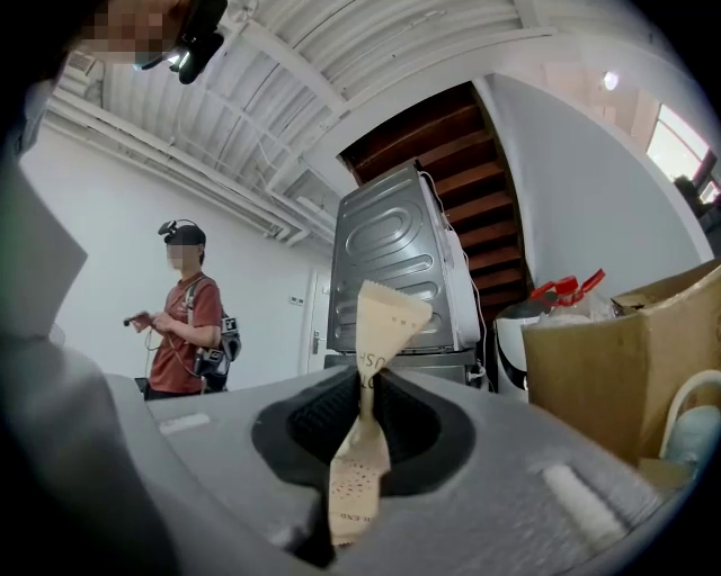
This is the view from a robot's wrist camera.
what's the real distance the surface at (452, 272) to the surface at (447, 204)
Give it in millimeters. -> Somewhere around 1311mm.
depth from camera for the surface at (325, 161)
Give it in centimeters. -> Approximately 131.9cm.
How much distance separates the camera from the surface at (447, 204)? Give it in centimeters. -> Depth: 146.3cm.
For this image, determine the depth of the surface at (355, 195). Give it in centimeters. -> Around 86.8cm.
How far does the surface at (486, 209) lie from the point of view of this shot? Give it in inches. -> Approximately 50.4in.
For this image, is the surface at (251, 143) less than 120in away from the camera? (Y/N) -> Y
